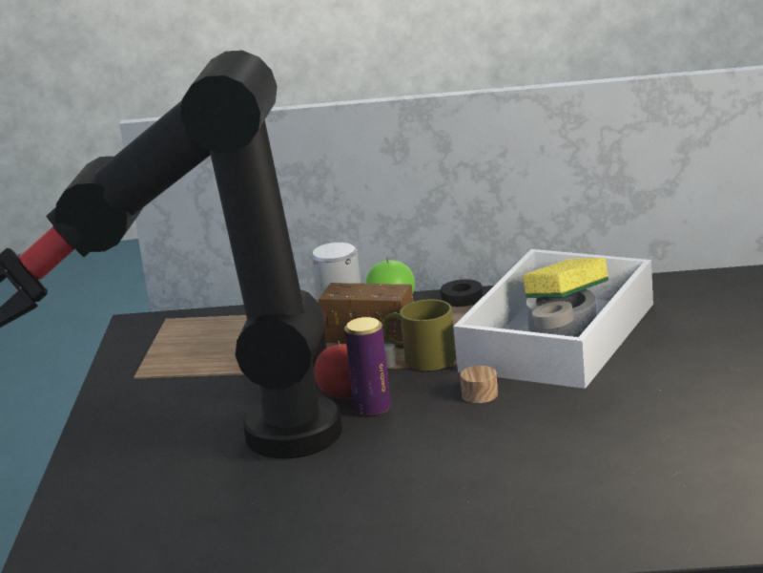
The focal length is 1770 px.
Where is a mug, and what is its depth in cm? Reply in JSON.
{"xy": [424, 334], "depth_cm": 260.6}
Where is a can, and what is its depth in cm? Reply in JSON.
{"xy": [367, 367], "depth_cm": 248.3}
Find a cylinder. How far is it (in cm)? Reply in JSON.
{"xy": [479, 384], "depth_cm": 250.8}
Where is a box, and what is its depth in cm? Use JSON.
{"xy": [361, 305], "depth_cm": 271.1}
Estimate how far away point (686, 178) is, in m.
3.169
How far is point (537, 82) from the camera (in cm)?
528.8
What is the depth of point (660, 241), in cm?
321.8
